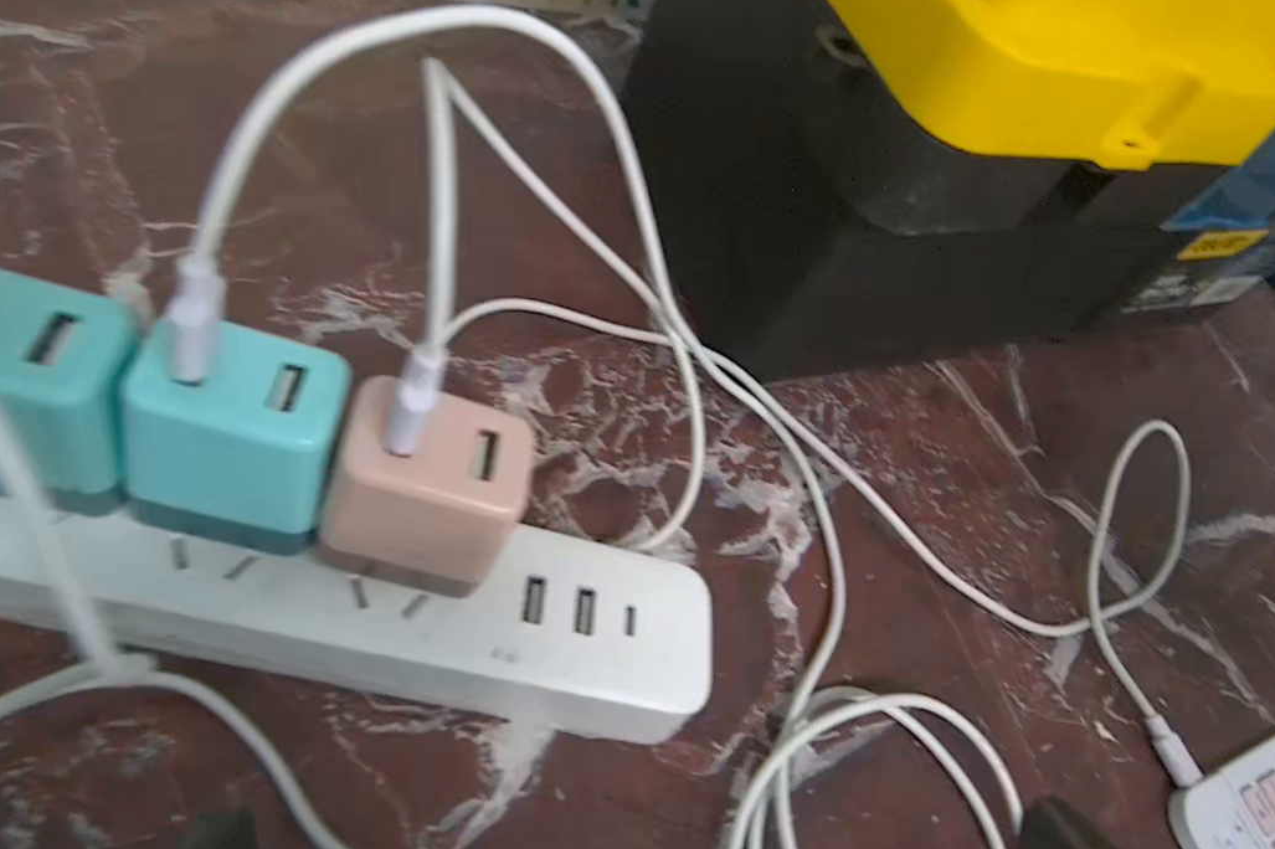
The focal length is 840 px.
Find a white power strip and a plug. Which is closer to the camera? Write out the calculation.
White power strip: pixel (579, 647), depth ~ 21.5 cm
Plug: pixel (422, 516), depth ~ 18.0 cm
Compare the depths: 18.0 < 21.5
Closer: plug
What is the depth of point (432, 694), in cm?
21.4
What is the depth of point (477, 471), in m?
0.182
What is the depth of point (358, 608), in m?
0.201
